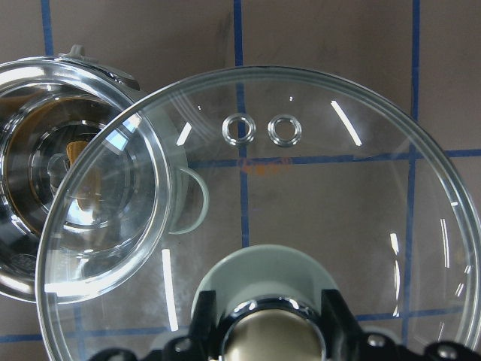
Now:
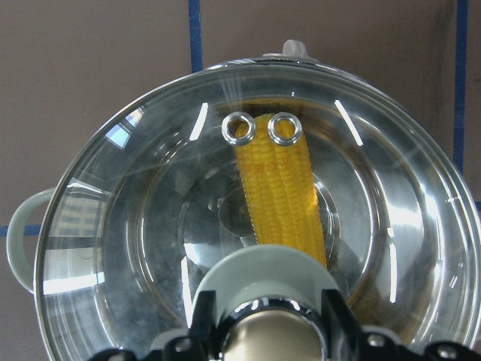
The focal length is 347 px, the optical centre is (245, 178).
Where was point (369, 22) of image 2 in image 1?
[170, 30]
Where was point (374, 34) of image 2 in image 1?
[174, 38]
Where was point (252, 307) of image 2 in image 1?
moved
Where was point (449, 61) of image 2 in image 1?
[229, 58]
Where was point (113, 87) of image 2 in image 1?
out of view
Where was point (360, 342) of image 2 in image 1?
on the gripper
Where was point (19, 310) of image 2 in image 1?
out of view
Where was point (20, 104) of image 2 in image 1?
out of view
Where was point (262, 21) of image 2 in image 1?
[94, 29]
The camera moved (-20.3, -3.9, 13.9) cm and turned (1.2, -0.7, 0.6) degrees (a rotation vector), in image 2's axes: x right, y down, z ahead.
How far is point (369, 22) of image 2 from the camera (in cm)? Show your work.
Match in image 1: (170, 30)
Lens distortion: small
Corrected for the turn = (170, 30) rotated by (-1.2, 0.7, -0.6) degrees = (174, 40)
Disparity in x = 174 - 369 = -195 px
Pixels from centre = 174 - 245 = -71 px
Depth = (focal length · move right - pixels from centre · move ahead) / disparity = (347 · (-20.3) - (-71) · 13.9) / (-195) = (-7044.1 - (-986.9)) / (-195) = -6057.2 / (-195) = 31.1 cm
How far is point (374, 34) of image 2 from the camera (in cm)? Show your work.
Match in image 1: (174, 38)
Lens distortion: small
Corrected for the turn = (174, 38) rotated by (-1.2, 0.7, -0.6) degrees = (178, 47)
Disparity in x = 178 - 374 = -196 px
Pixels from centre = 178 - 245 = -67 px
Depth = (focal length · move right - pixels from centre · move ahead) / disparity = (347 · (-20.3) - (-67) · 13.9) / (-196) = (-7044.1 - (-931.3)) / (-196) = -6112.8 / (-196) = 31.2 cm
